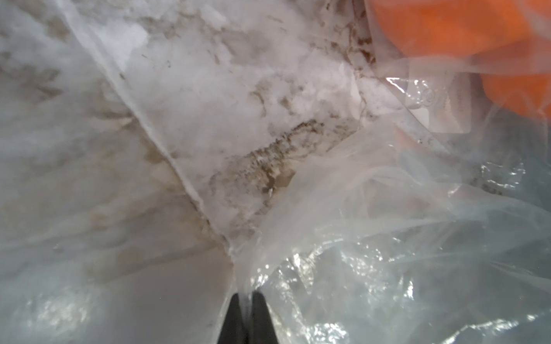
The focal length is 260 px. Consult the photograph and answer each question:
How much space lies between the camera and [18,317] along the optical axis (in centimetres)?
8.1

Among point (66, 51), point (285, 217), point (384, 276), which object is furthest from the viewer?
point (384, 276)

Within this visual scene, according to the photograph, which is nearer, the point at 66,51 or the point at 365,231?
the point at 66,51

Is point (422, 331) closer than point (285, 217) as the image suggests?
No

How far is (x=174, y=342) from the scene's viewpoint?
10.2 cm

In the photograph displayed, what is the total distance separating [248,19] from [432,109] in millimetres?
111

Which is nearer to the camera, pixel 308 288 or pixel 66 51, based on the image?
pixel 66 51

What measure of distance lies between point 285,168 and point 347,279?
0.196ft

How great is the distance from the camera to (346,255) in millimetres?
132

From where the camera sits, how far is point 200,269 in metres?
0.105

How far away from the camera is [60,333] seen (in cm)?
8.6

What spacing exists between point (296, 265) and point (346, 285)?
1.17 inches

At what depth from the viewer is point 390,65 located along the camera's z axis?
142mm

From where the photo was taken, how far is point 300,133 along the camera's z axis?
4.81 inches

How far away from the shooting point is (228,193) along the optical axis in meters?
0.109

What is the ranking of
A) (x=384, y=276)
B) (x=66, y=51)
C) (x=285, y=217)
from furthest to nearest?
(x=384, y=276)
(x=285, y=217)
(x=66, y=51)

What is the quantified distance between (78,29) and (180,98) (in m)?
0.041

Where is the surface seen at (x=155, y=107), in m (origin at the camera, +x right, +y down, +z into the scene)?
(-0.047, -0.024, 0.097)

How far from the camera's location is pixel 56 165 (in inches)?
3.30

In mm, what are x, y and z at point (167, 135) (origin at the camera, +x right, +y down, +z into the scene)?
(-43, -14, 99)

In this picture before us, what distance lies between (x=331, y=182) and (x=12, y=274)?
0.127 meters

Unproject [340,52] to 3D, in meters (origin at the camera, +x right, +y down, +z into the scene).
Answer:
(0.031, -0.055, 0.130)

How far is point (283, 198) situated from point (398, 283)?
7.7 cm
